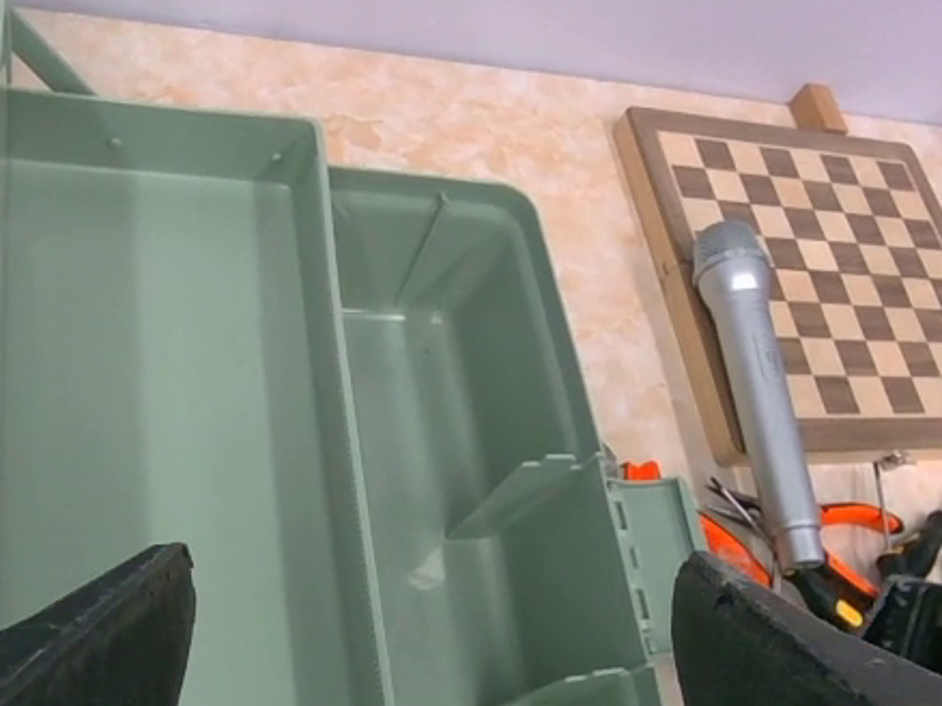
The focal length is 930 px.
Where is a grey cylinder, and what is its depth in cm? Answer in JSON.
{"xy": [734, 276], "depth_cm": 60.0}
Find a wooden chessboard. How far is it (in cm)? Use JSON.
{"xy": [906, 384], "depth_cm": 66.8}
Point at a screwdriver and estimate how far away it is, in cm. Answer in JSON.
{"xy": [906, 552], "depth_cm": 60.8}
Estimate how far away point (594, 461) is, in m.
0.443
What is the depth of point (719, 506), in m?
0.594
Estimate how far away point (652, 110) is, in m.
0.707
